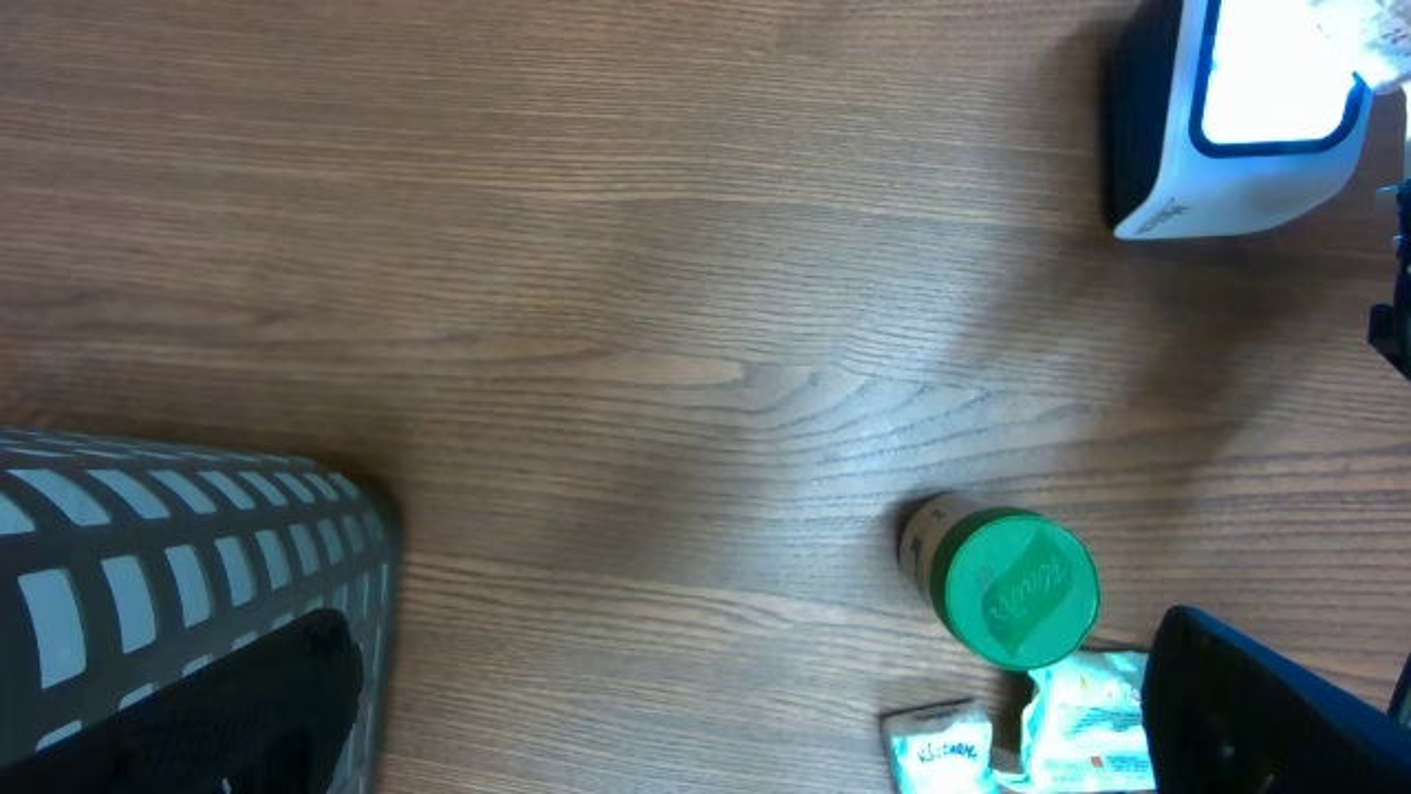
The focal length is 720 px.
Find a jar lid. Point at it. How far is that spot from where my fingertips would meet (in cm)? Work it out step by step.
Where the fingertips would meet: pixel (700, 652), depth ≈ 9.5 cm
Jar lid: pixel (1017, 587), depth ≈ 29.7 cm
Ahead = object depth - fingertip depth = 29.7 - 9.5 = 20.2 cm
Right of the fingertips ≈ 13.0 cm
Down from the fingertips ≈ 4.5 cm
Straight-line distance = √(ahead² + right² + down²) = √(20.2² + 13.0² + 4.5²) = 24.4 cm
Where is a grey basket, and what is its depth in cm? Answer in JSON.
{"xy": [179, 543], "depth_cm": 20.2}
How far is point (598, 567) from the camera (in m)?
0.388
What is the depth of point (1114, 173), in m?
0.376
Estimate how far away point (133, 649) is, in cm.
17.6
